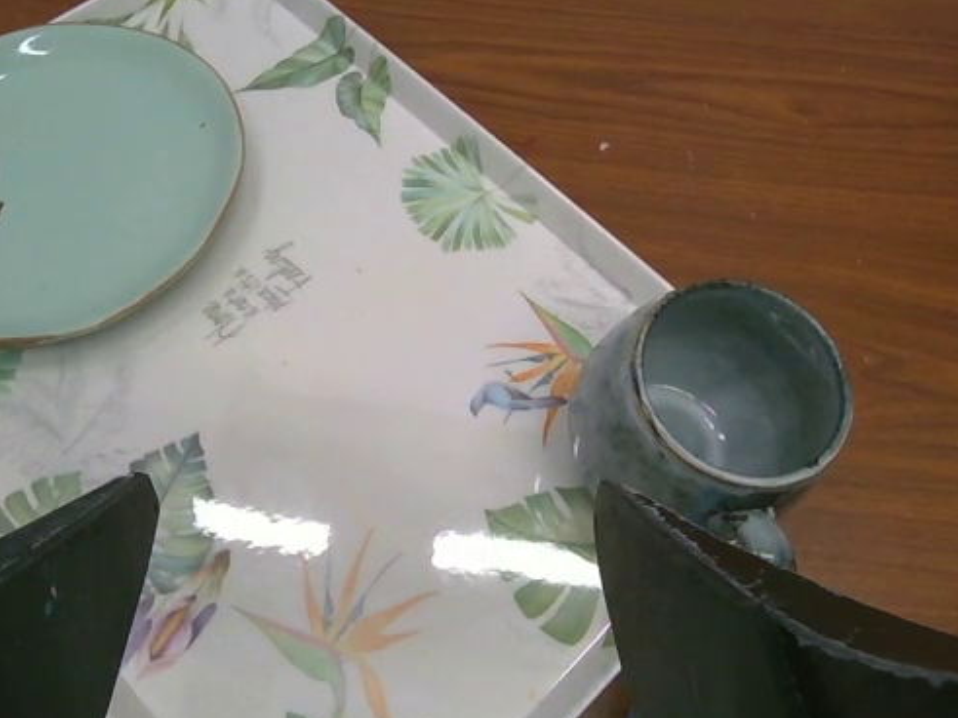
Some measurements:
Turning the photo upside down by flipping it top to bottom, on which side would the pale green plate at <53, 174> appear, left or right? left
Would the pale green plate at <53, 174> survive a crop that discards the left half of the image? no
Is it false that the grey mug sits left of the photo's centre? yes
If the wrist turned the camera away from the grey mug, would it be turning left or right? left
